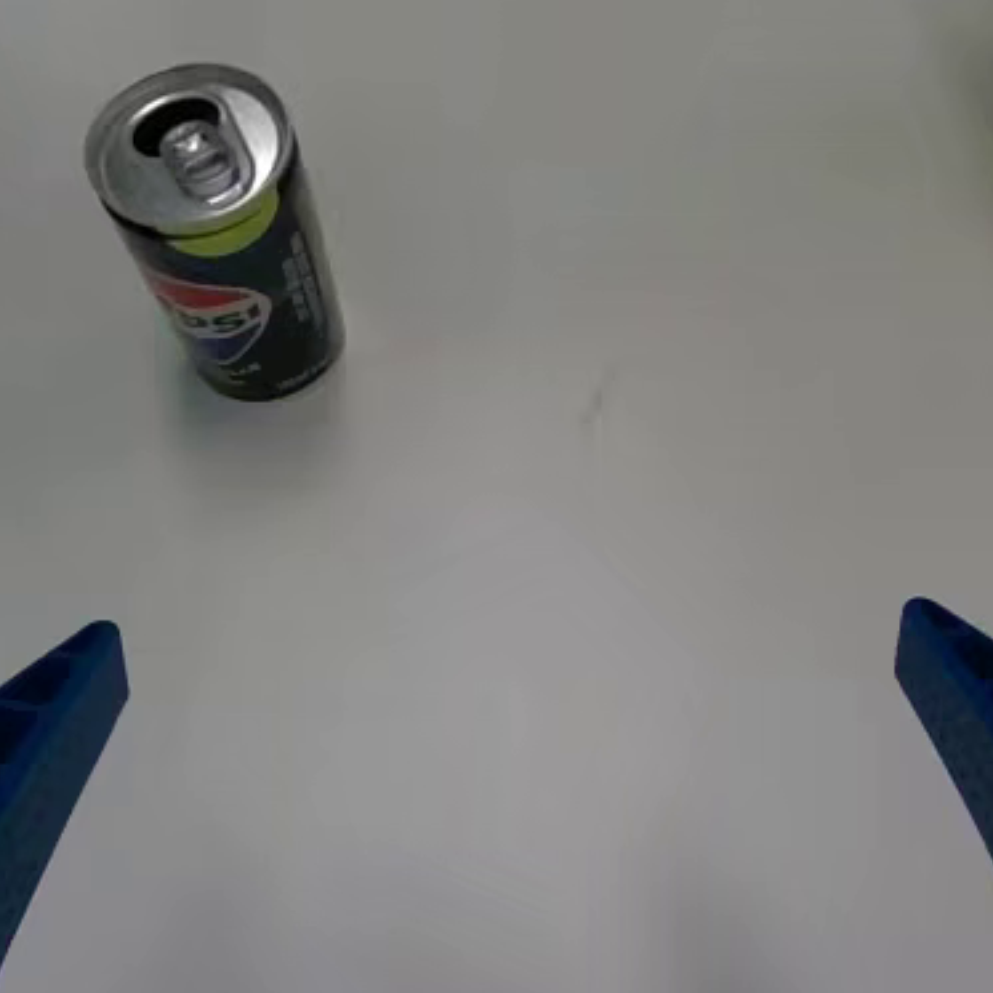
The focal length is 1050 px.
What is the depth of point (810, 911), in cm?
27.2
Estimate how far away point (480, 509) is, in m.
0.323
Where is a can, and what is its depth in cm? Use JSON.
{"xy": [211, 193], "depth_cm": 25.5}
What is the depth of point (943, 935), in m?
0.270
